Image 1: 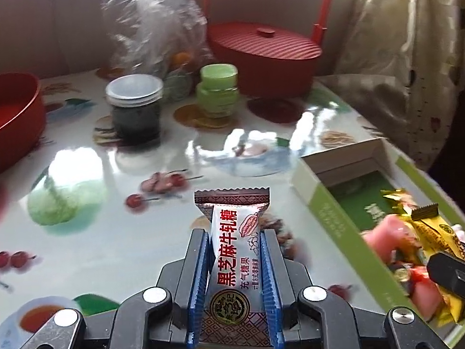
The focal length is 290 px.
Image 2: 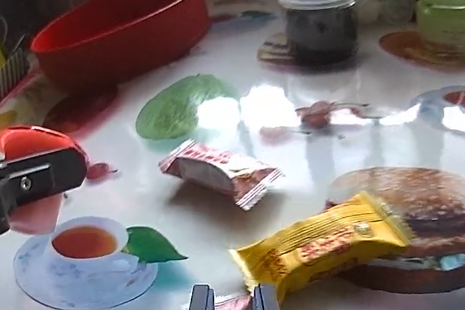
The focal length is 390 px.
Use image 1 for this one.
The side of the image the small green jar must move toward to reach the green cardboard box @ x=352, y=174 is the right.
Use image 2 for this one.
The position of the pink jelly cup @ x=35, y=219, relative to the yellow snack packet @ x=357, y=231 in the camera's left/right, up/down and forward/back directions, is 5.5 inches left, 0.2 inches up and 0.7 inches back.
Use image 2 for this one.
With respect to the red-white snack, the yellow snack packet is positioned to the right in the frame.
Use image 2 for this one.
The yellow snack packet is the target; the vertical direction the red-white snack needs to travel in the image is down.
